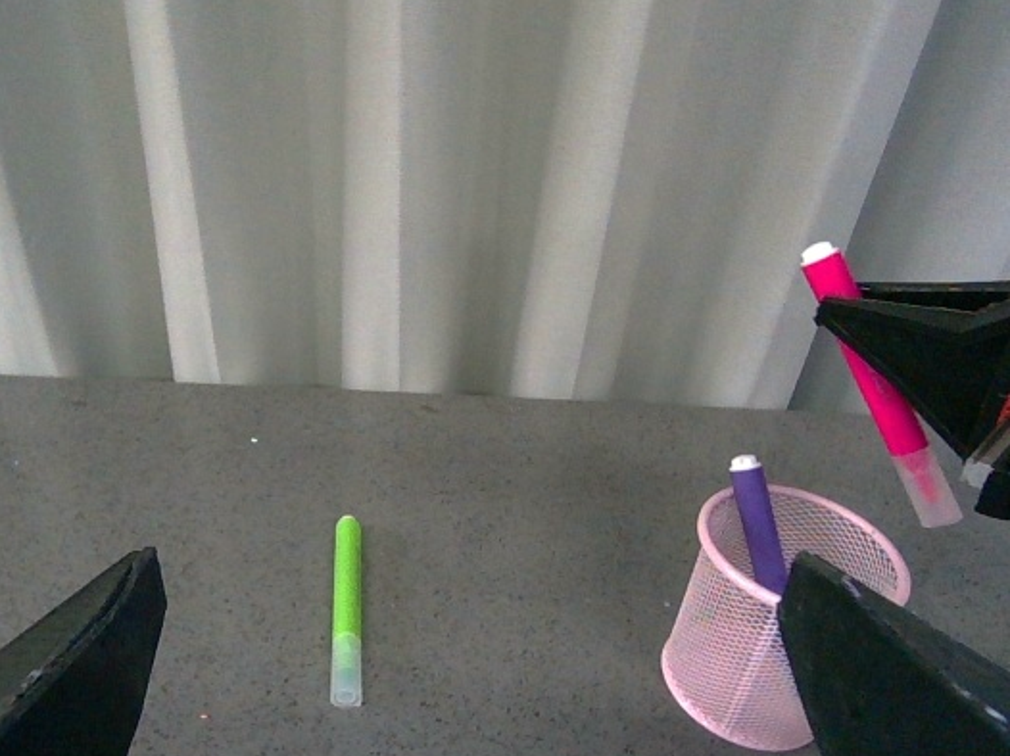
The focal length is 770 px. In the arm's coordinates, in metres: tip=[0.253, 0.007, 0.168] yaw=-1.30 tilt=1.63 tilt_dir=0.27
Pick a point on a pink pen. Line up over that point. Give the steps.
Pink pen: at (828, 275)
Spot straight below the gripper: below the image
Gap right in the image ~ 0.156 m
Gap up in the image ~ 0.198 m
Image right, in the arm's axes = (cos(yaw), sin(yaw)) = (cos(-1.30), sin(-1.30)) = (0.267, -0.964)
Image up, in the arm's axes = (-sin(yaw), cos(yaw)) = (0.964, 0.267)
Move = gap right * image right + gap up * image up = 0.156 * (0.267, -0.964) + 0.198 * (0.964, 0.267) = (0.233, -0.098) m
Goal = tip + move = (0.253, 0.007) + (0.233, -0.098) = (0.486, -0.091) m
Distance to move = sqrt(0.233**2 + (-0.098)**2) = 0.253 m
Lined up before the move (within 0.02 m)? 0.253 >= 0.02, so no
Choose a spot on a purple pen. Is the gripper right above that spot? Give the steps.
Purple pen: at (751, 496)
Spot straight below the gripper: below the image
Gap right in the image ~ 0.168 m
Gap up in the image ~ 0.231 m
Image right, in the arm's axes = (cos(yaw), sin(yaw)) = (cos(-1.30), sin(-1.30)) = (0.267, -0.964)
Image up, in the arm's axes = (-sin(yaw), cos(yaw)) = (0.964, 0.267)
Move = gap right * image right + gap up * image up = 0.168 * (0.267, -0.964) + 0.231 * (0.964, 0.267) = (0.268, -0.100) m
Goal = tip + move = (0.253, 0.007) + (0.268, -0.100) = (0.521, -0.093) m
Distance to move = sqrt(0.268**2 + (-0.100)**2) = 0.286 m
Lined up (within 0.02 m)? 0.286 >= 0.02, so no
